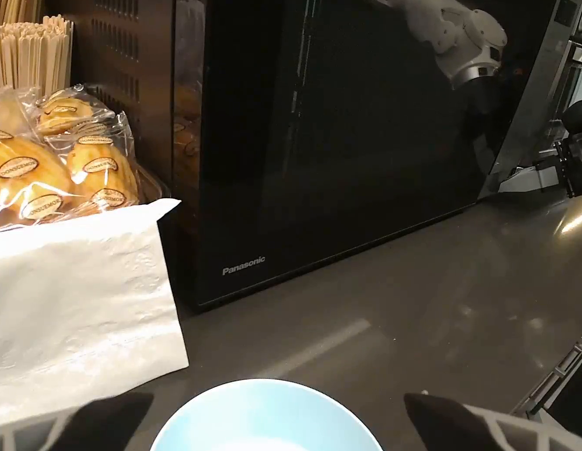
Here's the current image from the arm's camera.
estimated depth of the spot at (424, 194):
0.466 m
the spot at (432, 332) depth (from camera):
0.357 m
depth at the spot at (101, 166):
0.277 m
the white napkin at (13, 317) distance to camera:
0.205 m
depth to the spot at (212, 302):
0.330 m
